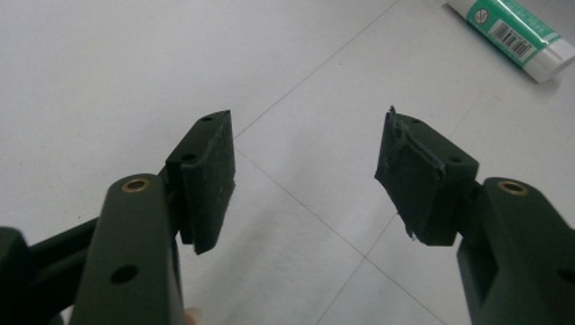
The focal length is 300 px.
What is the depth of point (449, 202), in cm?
8.1
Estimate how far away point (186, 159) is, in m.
0.080
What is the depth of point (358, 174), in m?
0.161
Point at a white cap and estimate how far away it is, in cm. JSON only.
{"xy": [549, 61], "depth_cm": 18.5}
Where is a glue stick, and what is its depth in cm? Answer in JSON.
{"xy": [518, 33], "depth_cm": 19.4}
